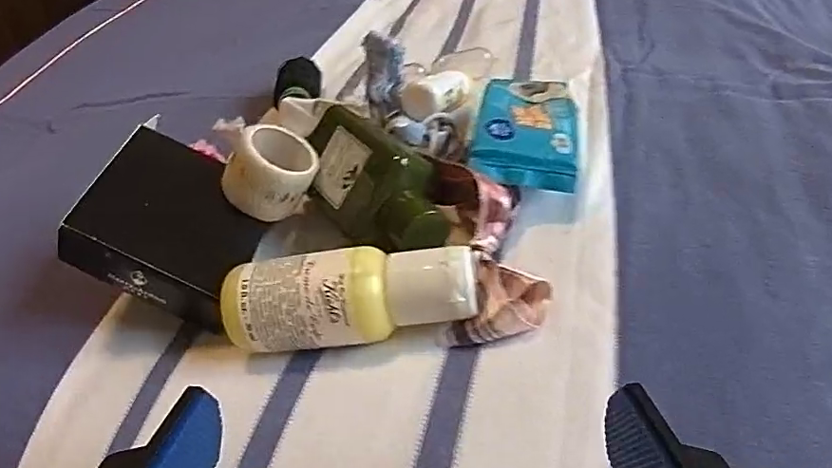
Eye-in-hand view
The vertical direction in the picture that takes the small black bottle at 298,79 to the yellow lotion bottle at 349,297 is down.
To place the blue tissue pack at the green bottle at 377,181, the robot would have to move it horizontally to the left in the image.
With the small black bottle at 298,79 as the reference, the black box at 163,234 lies to the left in the picture.
Relative to the white tape roll, the small black bottle at 298,79 in camera depth is farther.
The blue tissue pack lies, in relation to the yellow lotion bottle at 349,297, on the right side of it in the image.
